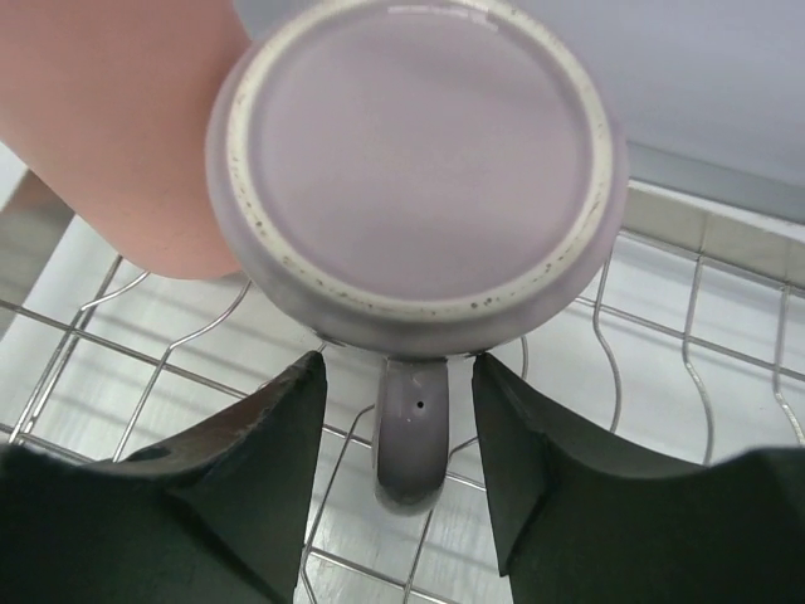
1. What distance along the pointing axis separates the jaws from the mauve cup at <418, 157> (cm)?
1.1cm
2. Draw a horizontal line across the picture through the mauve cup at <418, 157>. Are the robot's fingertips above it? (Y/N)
N
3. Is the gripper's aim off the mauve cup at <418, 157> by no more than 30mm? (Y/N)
N
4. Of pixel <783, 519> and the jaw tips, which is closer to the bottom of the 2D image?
pixel <783, 519>
